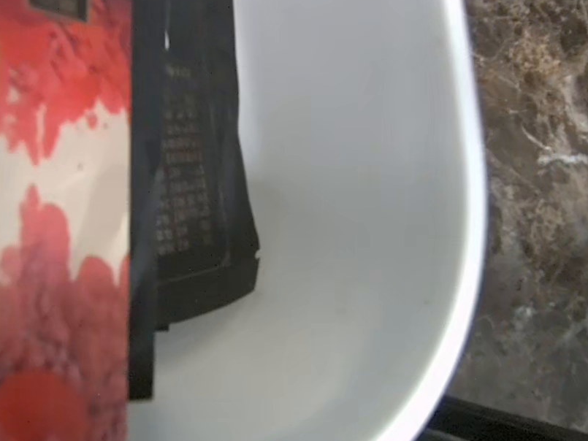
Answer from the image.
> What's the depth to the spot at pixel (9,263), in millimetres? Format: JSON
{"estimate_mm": 54}
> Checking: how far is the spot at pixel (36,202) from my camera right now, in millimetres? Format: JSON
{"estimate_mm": 56}
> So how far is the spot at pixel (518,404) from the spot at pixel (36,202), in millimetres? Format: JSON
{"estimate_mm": 230}
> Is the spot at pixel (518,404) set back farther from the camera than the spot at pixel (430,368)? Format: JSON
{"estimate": true}
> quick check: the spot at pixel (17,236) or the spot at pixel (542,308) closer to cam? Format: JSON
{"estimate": "spot at pixel (17,236)"}
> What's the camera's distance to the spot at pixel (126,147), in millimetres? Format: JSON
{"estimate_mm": 65}
